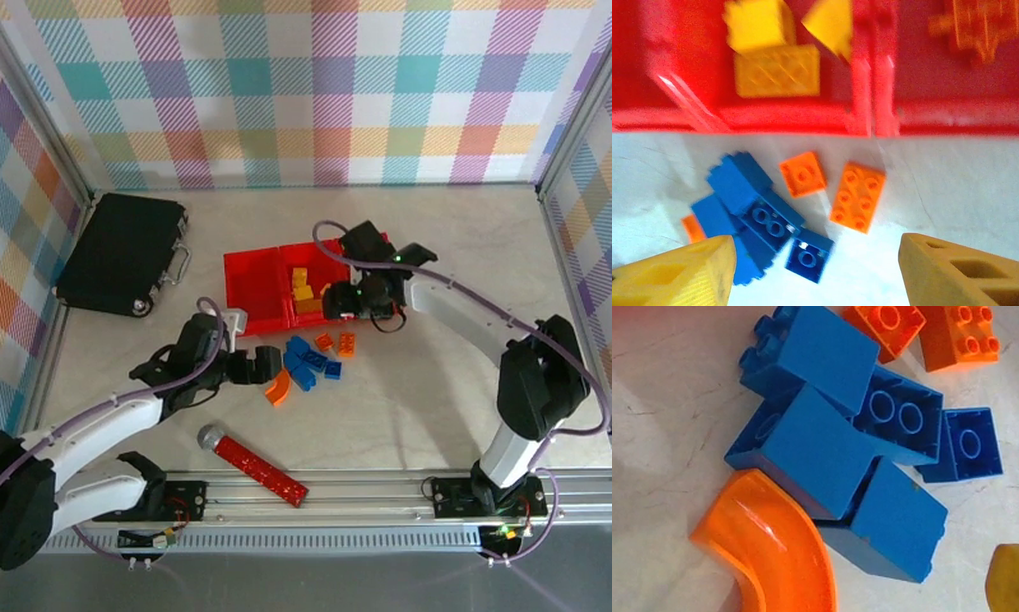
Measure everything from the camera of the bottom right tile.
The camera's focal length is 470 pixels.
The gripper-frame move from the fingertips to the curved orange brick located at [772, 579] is 8 mm right, 58 mm down and 51 mm forward.
